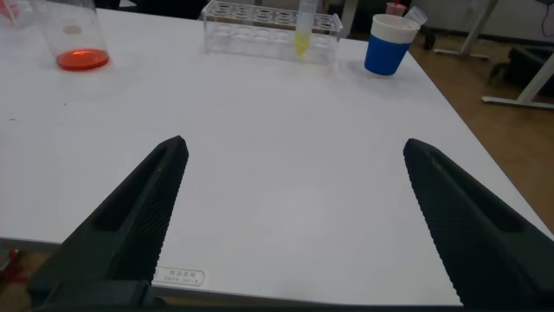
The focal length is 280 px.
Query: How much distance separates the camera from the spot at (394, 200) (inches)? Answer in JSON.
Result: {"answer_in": 11.8}
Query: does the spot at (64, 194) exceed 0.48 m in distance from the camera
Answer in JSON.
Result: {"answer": false}
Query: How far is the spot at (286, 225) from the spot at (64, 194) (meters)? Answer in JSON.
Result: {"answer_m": 0.212}
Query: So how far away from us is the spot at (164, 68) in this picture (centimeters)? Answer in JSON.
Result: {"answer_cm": 46.0}
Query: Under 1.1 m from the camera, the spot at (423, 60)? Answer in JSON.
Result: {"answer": false}
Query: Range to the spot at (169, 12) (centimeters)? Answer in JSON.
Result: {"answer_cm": 111.1}
